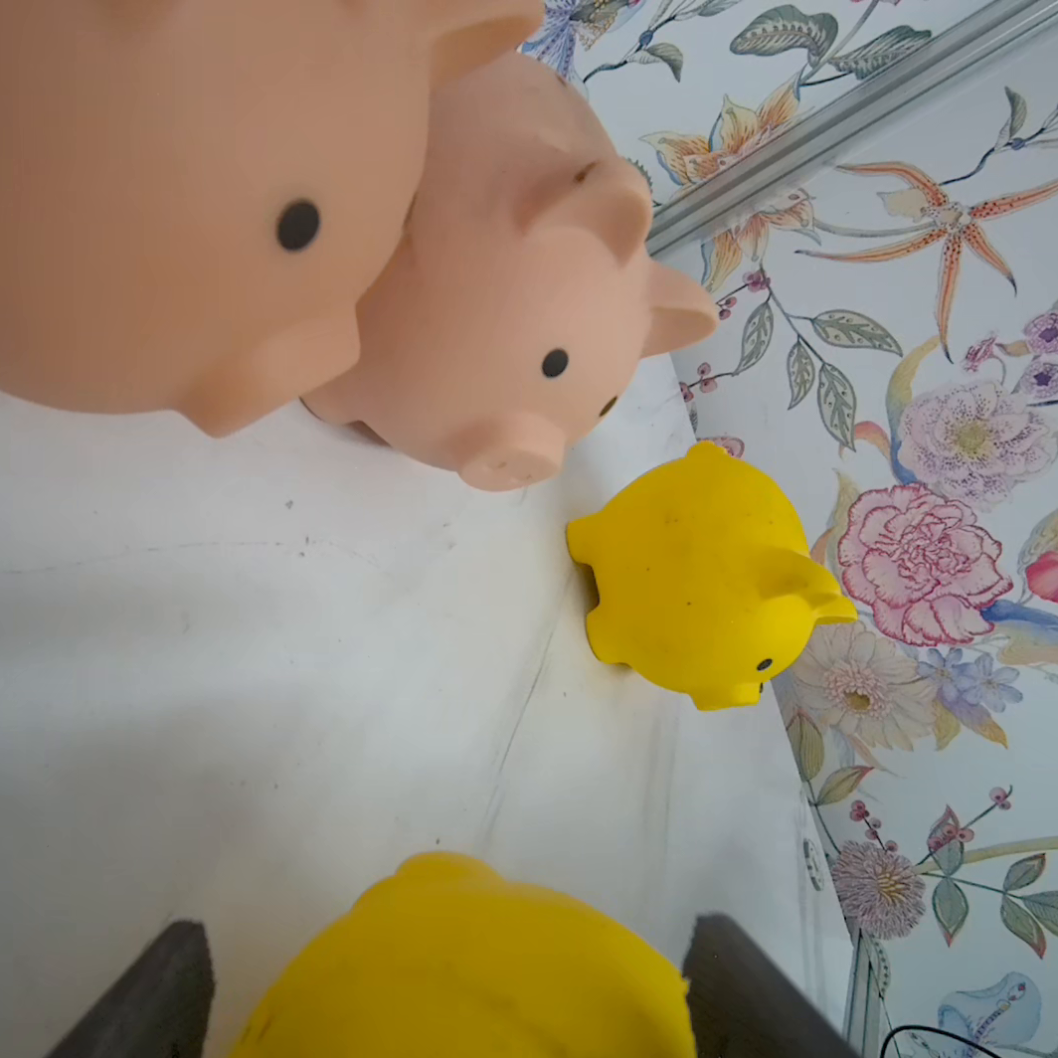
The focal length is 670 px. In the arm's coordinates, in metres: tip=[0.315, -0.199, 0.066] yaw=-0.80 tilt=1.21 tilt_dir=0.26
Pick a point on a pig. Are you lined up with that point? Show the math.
Pig: at (96, 196)
Going straight down, the gripper lands at: (187, 959)
Gap right in the image: about -0.072 m
Gap up in the image: about 0.075 m
Image right, in the arm's axes = (cos(yaw), sin(yaw)) = (cos(-0.80), sin(-0.80)) = (0.697, -0.717)
Image up, in the arm's axes = (-sin(yaw), cos(yaw)) = (0.717, 0.697)
Move = gap right * image right + gap up * image up = -0.072 * (0.697, -0.717) + 0.075 * (0.717, 0.697) = (0.004, 0.104) m
Goal = tip + move = (0.315, -0.199) + (0.004, 0.104) = (0.319, -0.095) m
Distance to move = sqrt(0.004^2 + 0.104^2) = 0.104 m
Lined up (within 0.02 m)? 0.104 >= 0.02, so no
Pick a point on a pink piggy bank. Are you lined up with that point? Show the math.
Pink piggy bank: at (521, 300)
Going straight down, the gripper lands at: (187, 959)
Gap right in the image: about 0.016 m
Gap up in the image: about 0.133 m
Image right, in the arm's axes = (cos(yaw), sin(yaw)) = (cos(-0.80), sin(-0.80)) = (0.697, -0.717)
Image up, in the arm's axes = (-sin(yaw), cos(yaw)) = (0.717, 0.697)
Move = gap right * image right + gap up * image up = 0.016 * (0.697, -0.717) + 0.133 * (0.717, 0.697) = (0.107, 0.081) m
Goal = tip + move = (0.315, -0.199) + (0.107, 0.081) = (0.422, -0.118) m
Distance to move = sqrt(0.107^2 + 0.081^2) = 0.134 m
Lined up (within 0.02 m)? 0.134 >= 0.02, so no
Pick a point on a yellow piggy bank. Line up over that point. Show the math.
Yellow piggy bank: at (713, 586)
Going straight down, the gripper lands at: (187, 959)
Gap right in the image: about 0.190 m
Gap up in the image: about 0.134 m
Image right, in the arm's axes = (cos(yaw), sin(yaw)) = (cos(-0.80), sin(-0.80)) = (0.697, -0.717)
Image up, in the arm's axes = (-sin(yaw), cos(yaw)) = (0.717, 0.697)
Move = gap right * image right + gap up * image up = 0.190 * (0.697, -0.717) + 0.134 * (0.717, 0.697) = (0.229, -0.043) m
Goal = tip + move = (0.315, -0.199) + (0.229, -0.043) = (0.544, -0.242) m
Distance to move = sqrt(0.229^2 + (-0.043)^2) = 0.233 m
Lined up already (within 0.02 m)? 0.233 >= 0.02, so no
